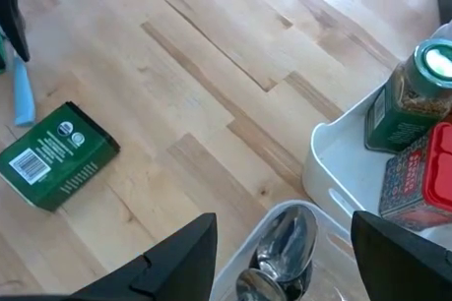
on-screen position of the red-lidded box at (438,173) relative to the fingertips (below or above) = above
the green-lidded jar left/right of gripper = right
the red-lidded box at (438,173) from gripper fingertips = 6 inches
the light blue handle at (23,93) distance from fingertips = 13 inches
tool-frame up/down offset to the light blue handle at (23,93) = 1 inch up
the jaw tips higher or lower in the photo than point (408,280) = higher
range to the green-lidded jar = 9 inches
